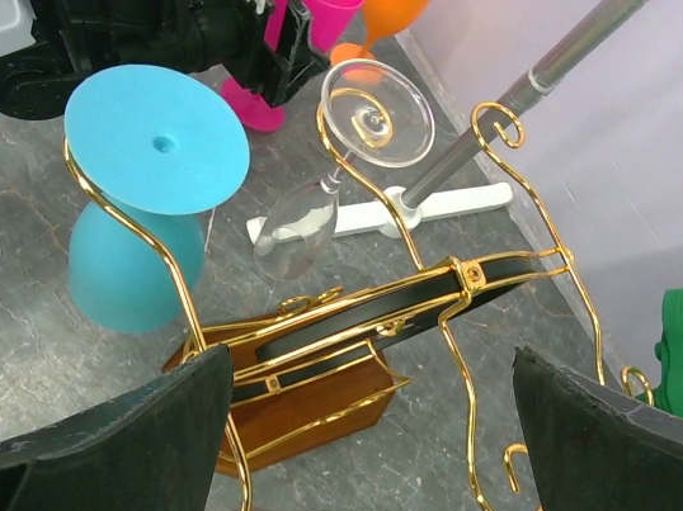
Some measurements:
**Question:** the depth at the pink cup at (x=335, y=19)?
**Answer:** About 434 mm.

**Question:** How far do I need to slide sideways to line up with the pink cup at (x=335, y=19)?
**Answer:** Left by 33 mm.

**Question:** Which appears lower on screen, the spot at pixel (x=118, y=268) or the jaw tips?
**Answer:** The jaw tips.

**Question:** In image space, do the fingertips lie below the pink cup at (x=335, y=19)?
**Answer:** Yes.

